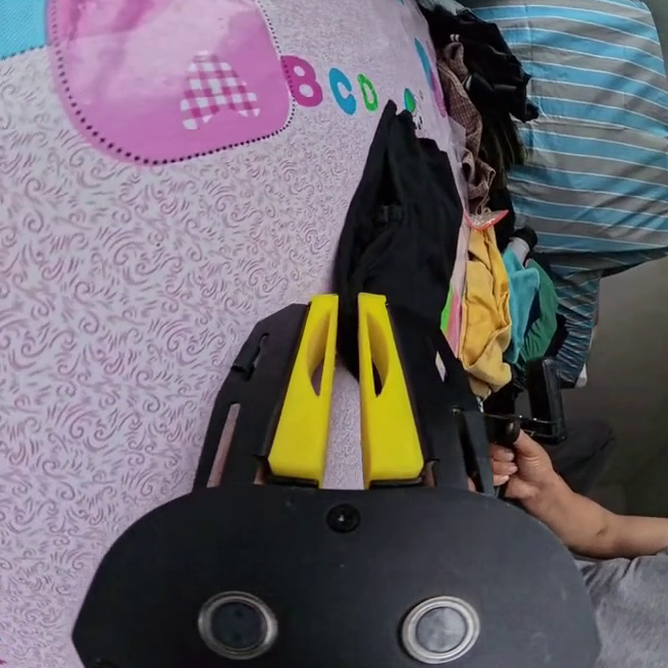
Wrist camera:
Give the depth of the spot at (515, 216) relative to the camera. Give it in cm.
123.1

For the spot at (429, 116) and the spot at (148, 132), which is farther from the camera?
spot at (429, 116)

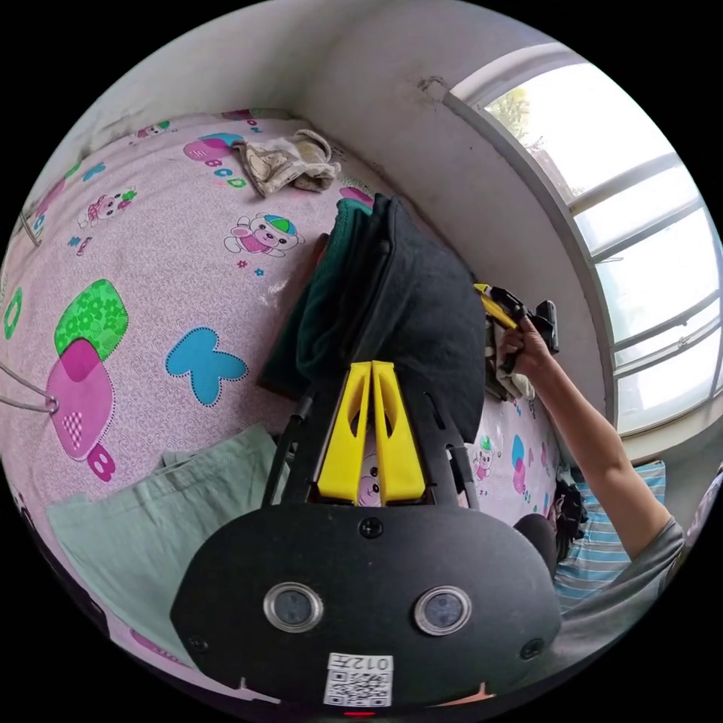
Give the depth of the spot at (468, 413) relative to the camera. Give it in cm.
29.1

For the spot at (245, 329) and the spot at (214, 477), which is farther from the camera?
spot at (245, 329)

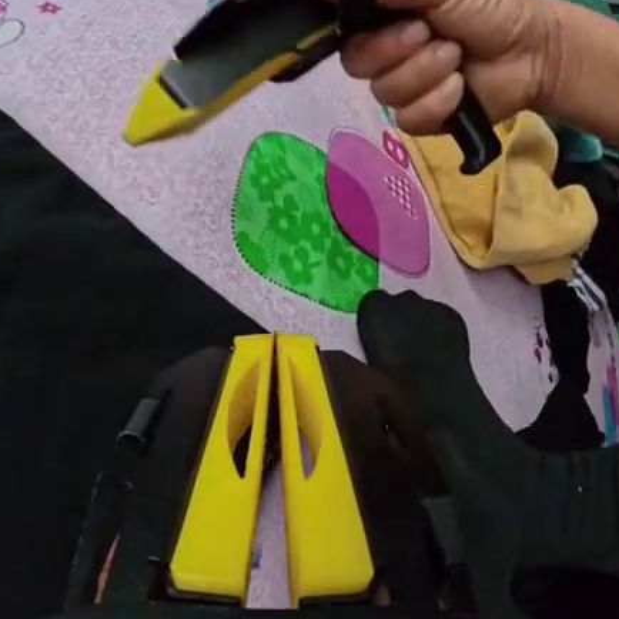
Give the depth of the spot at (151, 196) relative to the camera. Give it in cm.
24.9

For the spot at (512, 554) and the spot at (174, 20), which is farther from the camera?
spot at (174, 20)

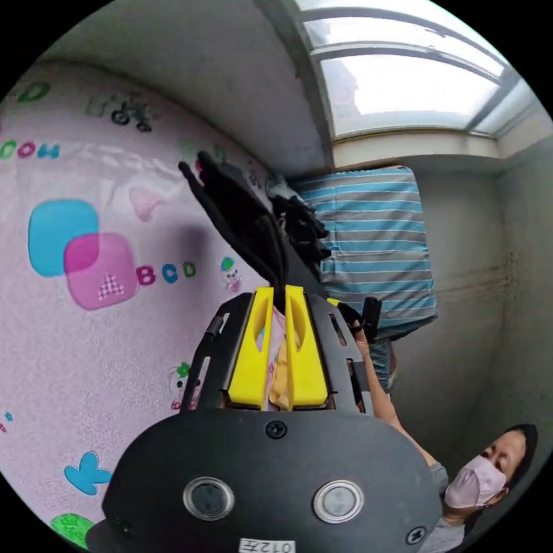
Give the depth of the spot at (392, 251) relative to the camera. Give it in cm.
138.2

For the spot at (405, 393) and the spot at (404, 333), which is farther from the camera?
spot at (405, 393)

